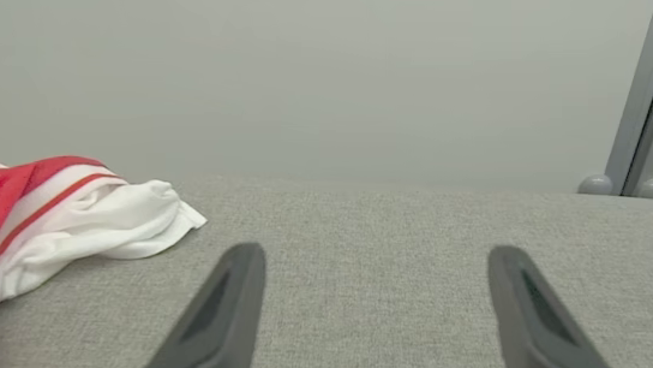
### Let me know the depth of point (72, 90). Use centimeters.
Close to 69.8 cm.

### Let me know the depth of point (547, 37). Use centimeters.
Close to 60.6 cm.

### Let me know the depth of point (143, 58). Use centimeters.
Close to 67.0 cm.

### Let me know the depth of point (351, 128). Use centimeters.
Close to 67.9 cm.

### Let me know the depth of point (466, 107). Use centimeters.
Close to 65.1 cm.

